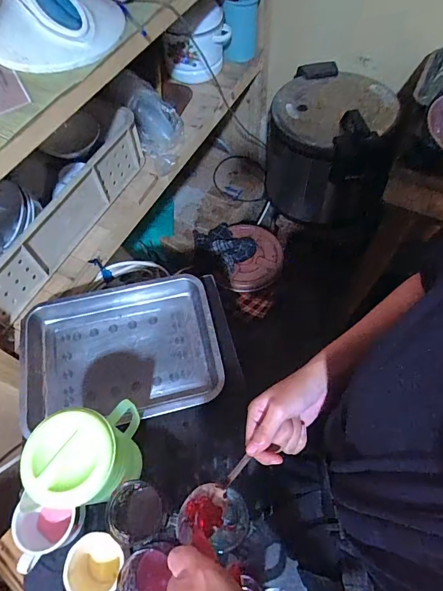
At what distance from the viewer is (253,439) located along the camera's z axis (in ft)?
1.29

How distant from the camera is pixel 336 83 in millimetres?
1261

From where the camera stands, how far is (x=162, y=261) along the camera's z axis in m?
1.46

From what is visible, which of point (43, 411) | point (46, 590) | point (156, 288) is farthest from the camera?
point (156, 288)

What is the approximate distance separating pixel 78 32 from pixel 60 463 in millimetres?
708

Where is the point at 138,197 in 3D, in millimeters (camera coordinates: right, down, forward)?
(-216, -254, 967)

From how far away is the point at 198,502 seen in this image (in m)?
0.35

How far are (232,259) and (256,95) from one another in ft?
2.44

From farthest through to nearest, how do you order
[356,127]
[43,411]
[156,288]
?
[356,127], [156,288], [43,411]

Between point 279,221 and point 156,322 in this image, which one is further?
point 279,221

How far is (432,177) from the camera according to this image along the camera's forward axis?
0.91m

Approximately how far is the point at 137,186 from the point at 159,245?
1.614ft

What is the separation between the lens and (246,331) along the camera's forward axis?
1663 millimetres

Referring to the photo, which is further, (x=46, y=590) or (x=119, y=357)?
(x=119, y=357)

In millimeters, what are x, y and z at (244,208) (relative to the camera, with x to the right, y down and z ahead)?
(102, -391, 1684)

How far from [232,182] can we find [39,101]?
1.25 meters

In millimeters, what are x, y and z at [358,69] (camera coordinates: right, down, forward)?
(495, -816, 1350)

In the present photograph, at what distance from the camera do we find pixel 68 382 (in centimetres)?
68.6

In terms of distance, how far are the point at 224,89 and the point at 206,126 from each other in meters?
0.15

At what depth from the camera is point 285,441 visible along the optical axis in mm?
404

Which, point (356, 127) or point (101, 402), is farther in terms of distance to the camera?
point (356, 127)

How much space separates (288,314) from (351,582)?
134.2 cm

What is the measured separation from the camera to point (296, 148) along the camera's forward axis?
1109 millimetres
